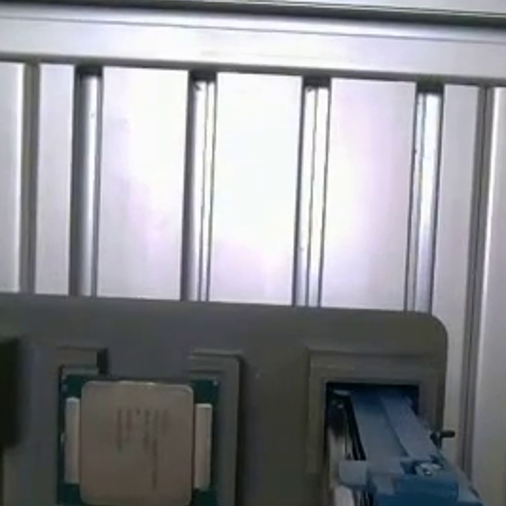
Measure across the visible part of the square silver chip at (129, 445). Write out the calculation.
Real span ≈ 3.7 cm
Edges: (78, 445), (192, 445)
Span in pixels = 192 − 78 = 114 px
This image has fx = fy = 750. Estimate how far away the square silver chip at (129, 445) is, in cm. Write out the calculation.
Distance = focal length × real span / span in pixels = 750 × 3.7 / 114 = 24.3 cm
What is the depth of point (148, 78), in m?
0.254
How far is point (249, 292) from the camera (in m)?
0.260
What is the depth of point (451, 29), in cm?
25.7
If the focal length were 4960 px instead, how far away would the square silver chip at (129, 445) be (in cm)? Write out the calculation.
Distance = focal length × real span / span in pixels = 4960 × 3.7 / 114 = 161.0 cm
